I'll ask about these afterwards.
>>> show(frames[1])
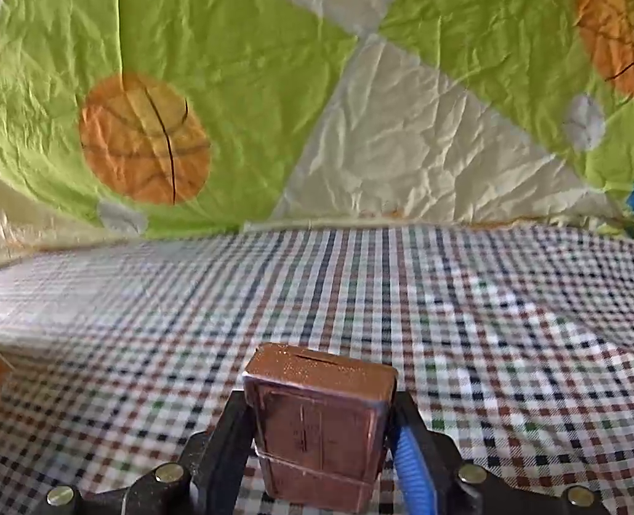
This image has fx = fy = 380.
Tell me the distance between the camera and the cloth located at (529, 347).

approx. 225 mm

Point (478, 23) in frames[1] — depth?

approx. 300 mm

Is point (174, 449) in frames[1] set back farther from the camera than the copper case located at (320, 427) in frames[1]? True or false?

true

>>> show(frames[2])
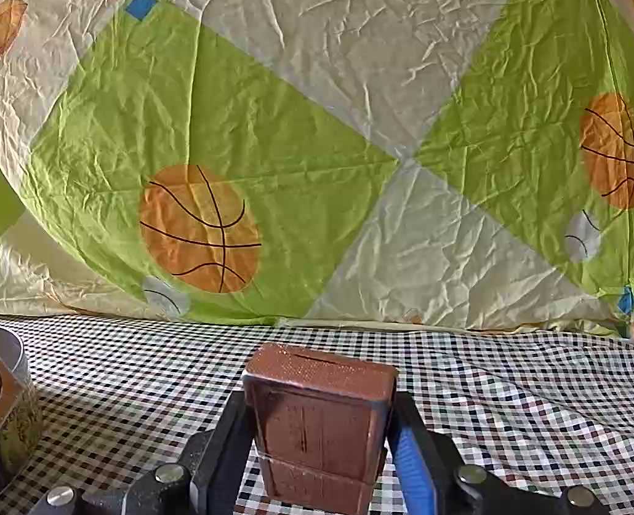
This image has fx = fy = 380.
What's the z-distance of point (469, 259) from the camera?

approx. 424 mm

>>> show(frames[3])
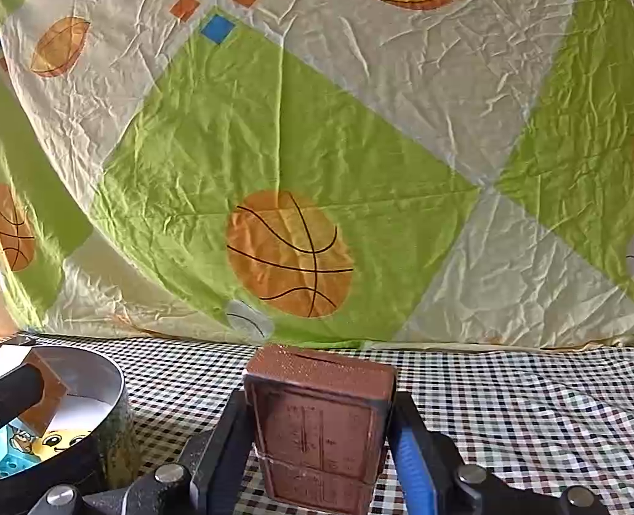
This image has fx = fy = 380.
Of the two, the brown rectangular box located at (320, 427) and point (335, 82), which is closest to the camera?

the brown rectangular box located at (320, 427)

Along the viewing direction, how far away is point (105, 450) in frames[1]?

approx. 170 mm

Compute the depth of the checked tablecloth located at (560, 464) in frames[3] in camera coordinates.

approx. 216 mm

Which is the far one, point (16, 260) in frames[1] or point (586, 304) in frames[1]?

point (16, 260) in frames[1]

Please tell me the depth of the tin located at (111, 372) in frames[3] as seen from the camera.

approx. 292 mm

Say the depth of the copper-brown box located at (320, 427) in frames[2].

approx. 102 mm

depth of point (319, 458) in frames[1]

approx. 107 mm

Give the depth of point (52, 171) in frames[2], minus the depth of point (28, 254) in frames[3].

-98 mm

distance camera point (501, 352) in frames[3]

approx. 433 mm

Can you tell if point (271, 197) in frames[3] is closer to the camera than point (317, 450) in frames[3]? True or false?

false

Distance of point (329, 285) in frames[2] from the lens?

approx. 446 mm

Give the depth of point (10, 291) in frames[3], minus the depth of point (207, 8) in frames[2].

151 mm

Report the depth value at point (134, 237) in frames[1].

approx. 438 mm

